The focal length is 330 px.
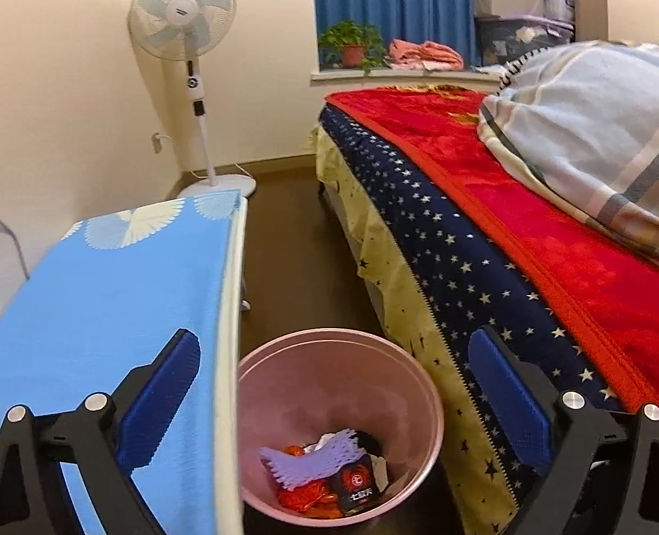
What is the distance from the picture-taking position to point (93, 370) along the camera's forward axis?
32.5 centimetres

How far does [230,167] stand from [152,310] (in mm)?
1388

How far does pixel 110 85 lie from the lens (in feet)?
2.673

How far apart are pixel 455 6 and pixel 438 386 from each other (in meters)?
2.578

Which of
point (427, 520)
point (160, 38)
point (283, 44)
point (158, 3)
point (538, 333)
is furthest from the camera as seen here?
point (283, 44)

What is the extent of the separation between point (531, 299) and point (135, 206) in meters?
1.222

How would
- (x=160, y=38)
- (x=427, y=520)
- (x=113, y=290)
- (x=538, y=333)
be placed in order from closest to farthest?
1. (x=538, y=333)
2. (x=427, y=520)
3. (x=113, y=290)
4. (x=160, y=38)

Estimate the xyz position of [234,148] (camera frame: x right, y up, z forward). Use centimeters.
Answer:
(-49.4, 60.9, 159.0)

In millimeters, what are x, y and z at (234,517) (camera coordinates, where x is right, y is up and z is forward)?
(-75, -202, 203)

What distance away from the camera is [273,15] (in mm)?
1228

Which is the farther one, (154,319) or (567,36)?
(567,36)

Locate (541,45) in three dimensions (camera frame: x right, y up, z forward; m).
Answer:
(1.386, 1.402, 1.457)

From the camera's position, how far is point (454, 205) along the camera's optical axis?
352 millimetres

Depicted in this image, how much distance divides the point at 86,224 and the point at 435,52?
1.798 m

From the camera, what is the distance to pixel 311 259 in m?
1.114

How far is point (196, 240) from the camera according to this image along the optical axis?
54.9cm

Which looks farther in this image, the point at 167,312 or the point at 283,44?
the point at 283,44

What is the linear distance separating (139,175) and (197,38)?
0.610m

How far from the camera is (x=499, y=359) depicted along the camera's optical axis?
0.291ft

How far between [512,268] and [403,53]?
1787 millimetres

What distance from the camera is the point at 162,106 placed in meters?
1.318

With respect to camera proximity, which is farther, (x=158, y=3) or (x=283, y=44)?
(x=283, y=44)

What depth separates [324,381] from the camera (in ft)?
1.510
